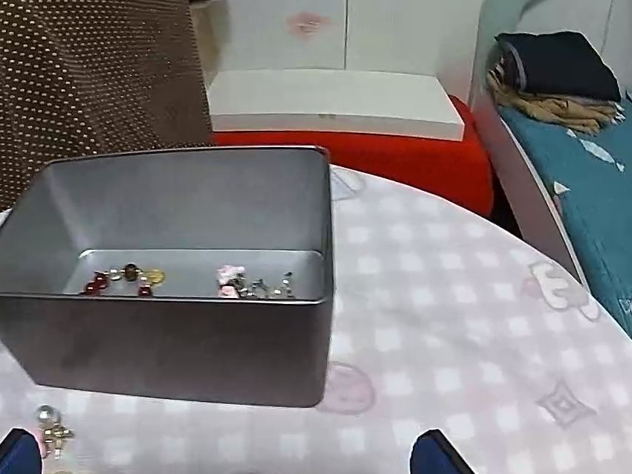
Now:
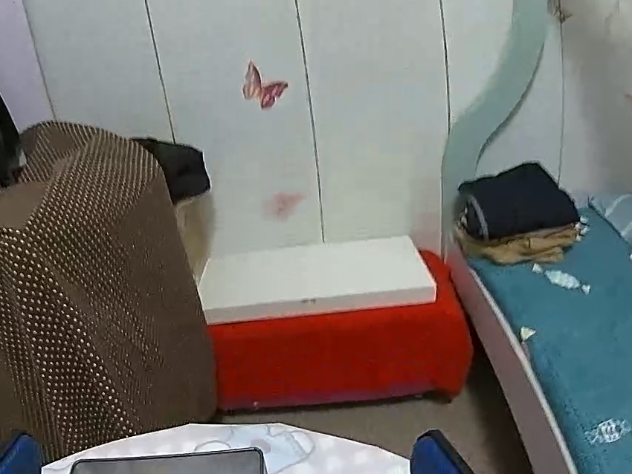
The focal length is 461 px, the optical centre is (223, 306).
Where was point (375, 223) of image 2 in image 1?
[402, 58]
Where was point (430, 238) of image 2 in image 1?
[459, 85]
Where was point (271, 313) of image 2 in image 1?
[284, 125]
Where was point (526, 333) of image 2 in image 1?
[559, 188]
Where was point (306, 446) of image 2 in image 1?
[353, 183]
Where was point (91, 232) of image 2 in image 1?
[96, 0]
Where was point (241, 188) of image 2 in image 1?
[261, 1]
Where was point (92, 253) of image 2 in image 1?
[94, 21]
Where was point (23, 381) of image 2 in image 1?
[3, 166]
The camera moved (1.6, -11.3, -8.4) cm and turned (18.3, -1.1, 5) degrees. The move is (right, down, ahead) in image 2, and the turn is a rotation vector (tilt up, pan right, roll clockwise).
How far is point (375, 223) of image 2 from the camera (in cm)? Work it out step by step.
Same point in image 1: (402, 58)
Lens distortion: too large to triangulate
Estimated depth ≈ 131.8 cm
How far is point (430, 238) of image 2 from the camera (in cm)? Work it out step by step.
Same point in image 1: (459, 85)
Lens distortion: too large to triangulate
Estimated depth ≈ 131.3 cm
